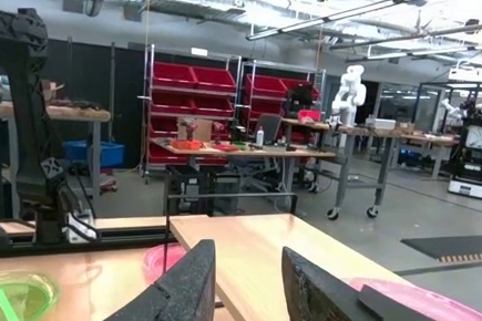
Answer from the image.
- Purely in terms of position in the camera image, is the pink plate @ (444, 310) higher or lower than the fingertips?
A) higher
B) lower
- B
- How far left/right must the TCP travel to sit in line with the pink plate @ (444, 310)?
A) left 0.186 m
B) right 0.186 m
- B
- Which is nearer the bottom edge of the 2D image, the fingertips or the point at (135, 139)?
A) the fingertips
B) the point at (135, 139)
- A
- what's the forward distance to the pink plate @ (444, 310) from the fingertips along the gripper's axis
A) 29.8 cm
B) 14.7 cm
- B
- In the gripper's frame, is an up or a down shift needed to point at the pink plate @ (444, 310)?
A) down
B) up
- A
